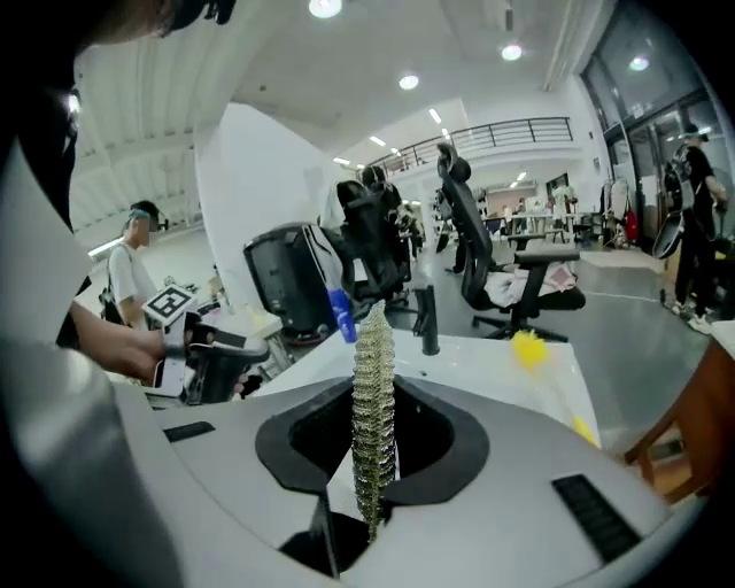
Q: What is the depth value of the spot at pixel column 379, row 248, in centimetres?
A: About 116.3 centimetres
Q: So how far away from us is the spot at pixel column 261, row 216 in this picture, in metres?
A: About 1.594 metres
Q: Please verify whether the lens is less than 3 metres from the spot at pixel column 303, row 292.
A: Yes
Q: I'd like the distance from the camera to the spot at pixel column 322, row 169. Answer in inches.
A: About 78.9 inches
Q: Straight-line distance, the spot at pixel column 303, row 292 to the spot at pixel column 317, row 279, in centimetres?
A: About 18.5 centimetres
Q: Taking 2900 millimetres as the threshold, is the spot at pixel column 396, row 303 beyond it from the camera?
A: No
